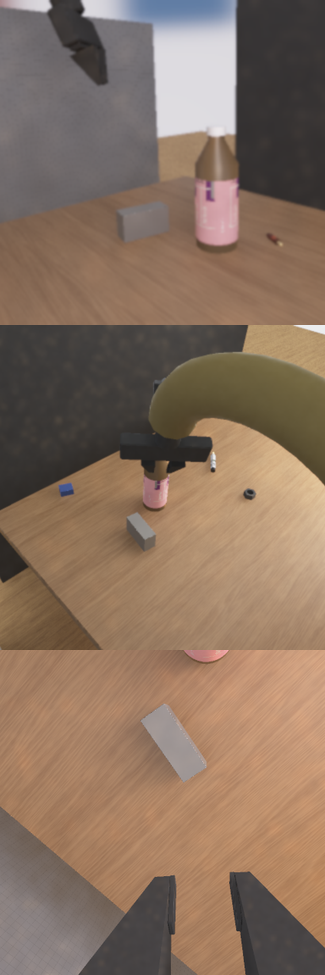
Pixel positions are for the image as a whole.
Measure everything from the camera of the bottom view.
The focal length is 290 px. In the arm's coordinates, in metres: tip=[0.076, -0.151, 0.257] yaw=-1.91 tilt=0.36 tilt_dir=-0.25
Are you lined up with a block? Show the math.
Block: at (174, 742)
Going straight down, the gripper lands at: (203, 774)
Gap right in the image ≈ -0.031 m
Gap up in the image ≈ 0.049 m
Image right, in the arm's axes = (cos(yaw), sin(yaw)) = (cos(-1.91), sin(-1.91)) = (-0.333, -0.943)
Image up, in the arm's axes = (-sin(yaw), cos(yaw)) = (0.943, -0.333)
Move = gap right × image right + gap up × image up = -0.031 × (-0.333, -0.943) + 0.049 × (0.943, -0.333) = (0.057, 0.013) m
New position = tip + move = (0.076, -0.151) + (0.057, 0.013) = (0.133, -0.138) m
Distance to move = √(0.057² + 0.013²) = 0.058 m
Lined up (within 0.02 m)? 0.058 ≥ 0.02, so no
